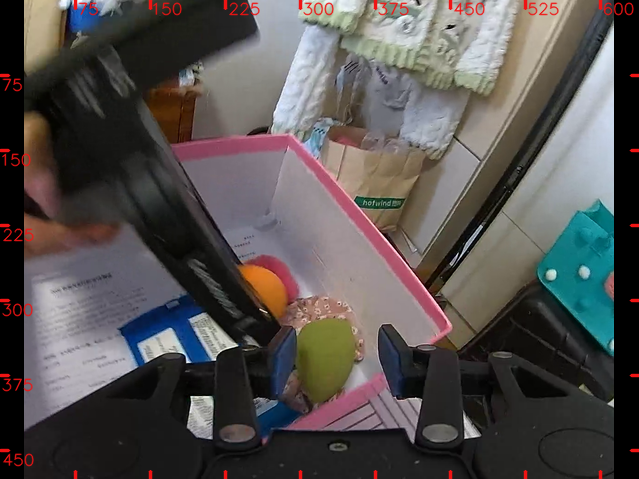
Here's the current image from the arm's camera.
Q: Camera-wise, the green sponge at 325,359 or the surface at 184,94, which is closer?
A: the green sponge at 325,359
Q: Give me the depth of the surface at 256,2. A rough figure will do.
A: 41 in
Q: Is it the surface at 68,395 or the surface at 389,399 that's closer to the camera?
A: the surface at 68,395
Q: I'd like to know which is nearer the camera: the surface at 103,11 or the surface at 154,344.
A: the surface at 154,344
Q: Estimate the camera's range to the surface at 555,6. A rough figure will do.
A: 25 in
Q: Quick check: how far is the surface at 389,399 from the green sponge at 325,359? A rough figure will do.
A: 4 in
